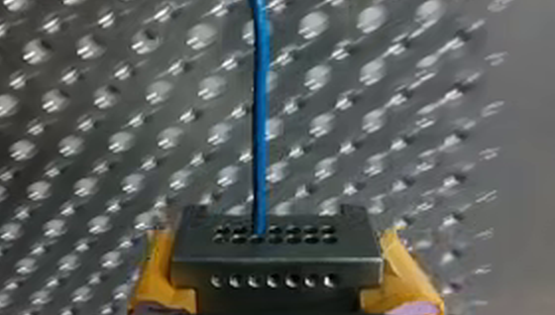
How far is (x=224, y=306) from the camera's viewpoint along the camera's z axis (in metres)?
0.119

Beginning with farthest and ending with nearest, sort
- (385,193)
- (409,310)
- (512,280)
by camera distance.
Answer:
(512,280)
(385,193)
(409,310)

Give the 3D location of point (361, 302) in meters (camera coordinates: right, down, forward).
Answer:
(0.016, 0.028, 0.116)

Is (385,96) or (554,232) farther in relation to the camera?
(554,232)

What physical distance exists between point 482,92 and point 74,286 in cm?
19.8

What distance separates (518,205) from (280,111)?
0.106m

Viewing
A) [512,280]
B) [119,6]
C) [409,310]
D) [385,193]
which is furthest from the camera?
[512,280]

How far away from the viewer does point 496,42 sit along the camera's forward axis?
0.696 feet

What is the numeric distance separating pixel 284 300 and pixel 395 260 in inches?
0.97

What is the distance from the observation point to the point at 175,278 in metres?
0.116

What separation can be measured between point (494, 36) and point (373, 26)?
0.138 feet

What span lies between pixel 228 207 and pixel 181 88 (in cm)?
5.7

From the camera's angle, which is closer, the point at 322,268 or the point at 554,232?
the point at 322,268

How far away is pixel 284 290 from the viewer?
11.7cm

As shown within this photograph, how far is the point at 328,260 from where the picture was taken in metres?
0.114

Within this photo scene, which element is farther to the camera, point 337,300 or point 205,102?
point 205,102

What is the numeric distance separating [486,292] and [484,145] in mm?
78

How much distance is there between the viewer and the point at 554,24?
208 mm

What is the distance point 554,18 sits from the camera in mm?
207

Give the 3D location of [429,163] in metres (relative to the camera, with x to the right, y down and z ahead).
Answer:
(0.060, 0.002, 0.238)

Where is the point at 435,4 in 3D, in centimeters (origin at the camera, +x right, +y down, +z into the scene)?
(5.3, -5.2, 20.5)

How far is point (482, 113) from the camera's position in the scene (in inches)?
8.91

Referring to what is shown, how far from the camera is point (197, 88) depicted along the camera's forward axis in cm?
22.3
